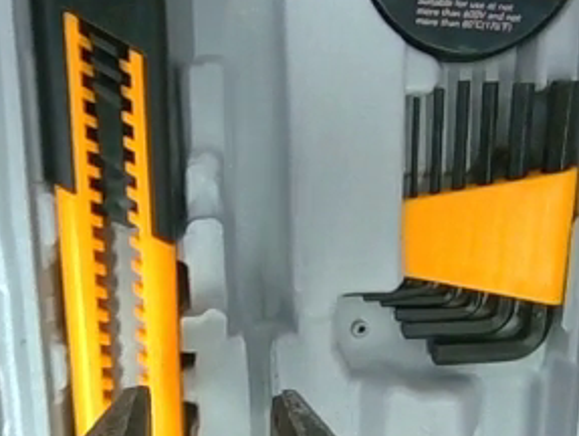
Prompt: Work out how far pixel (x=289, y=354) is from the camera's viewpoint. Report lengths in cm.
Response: 17.4 cm

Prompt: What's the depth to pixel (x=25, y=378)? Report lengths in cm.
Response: 16.3 cm

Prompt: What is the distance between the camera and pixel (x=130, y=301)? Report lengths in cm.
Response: 16.6 cm

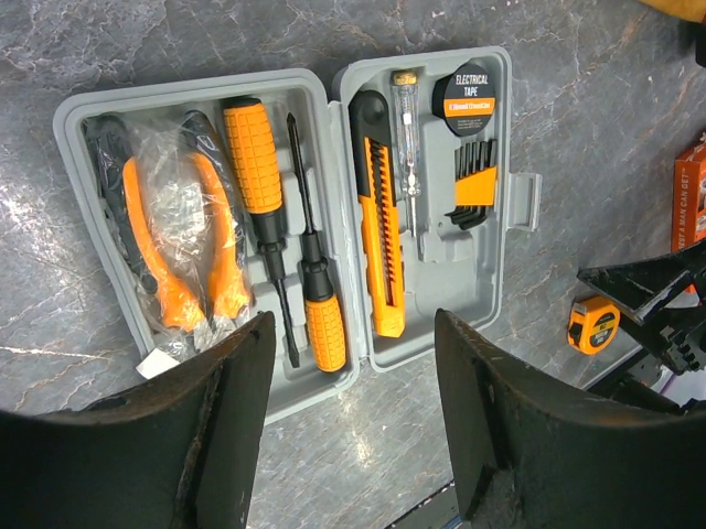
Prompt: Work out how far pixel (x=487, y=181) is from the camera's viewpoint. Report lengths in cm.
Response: 29.8 cm

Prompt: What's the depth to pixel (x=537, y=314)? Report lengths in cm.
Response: 41.4 cm

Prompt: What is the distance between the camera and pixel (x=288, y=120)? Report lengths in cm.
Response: 22.3 cm

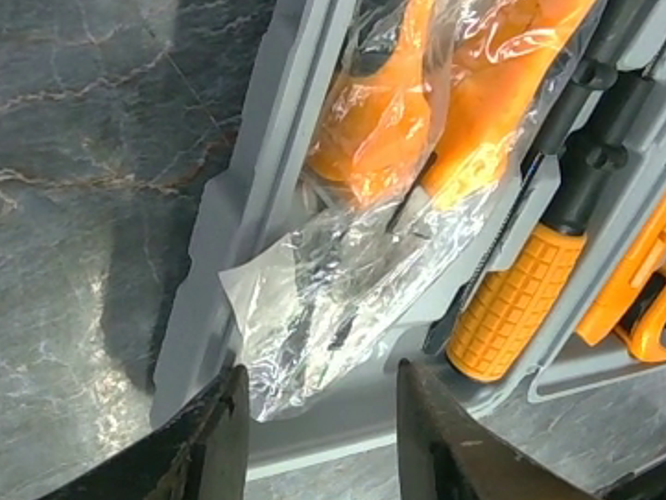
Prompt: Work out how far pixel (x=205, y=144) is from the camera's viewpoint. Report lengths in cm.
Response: 14.1 cm

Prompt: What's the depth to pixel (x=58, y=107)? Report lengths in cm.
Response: 12.1 cm

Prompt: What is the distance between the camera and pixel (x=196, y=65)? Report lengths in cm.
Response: 13.1 cm

